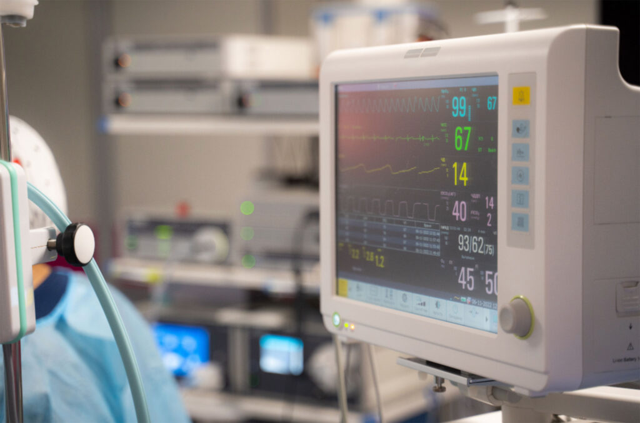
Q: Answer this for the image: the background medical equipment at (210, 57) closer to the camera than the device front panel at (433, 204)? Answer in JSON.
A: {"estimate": false}
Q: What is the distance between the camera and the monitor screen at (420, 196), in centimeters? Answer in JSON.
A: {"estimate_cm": 98.2}
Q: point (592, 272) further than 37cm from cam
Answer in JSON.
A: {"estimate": true}
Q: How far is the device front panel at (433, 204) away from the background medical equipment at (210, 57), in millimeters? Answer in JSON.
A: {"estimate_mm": 1137}
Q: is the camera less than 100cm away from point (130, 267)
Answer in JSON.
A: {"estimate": false}
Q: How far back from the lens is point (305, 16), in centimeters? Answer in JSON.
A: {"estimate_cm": 241.7}
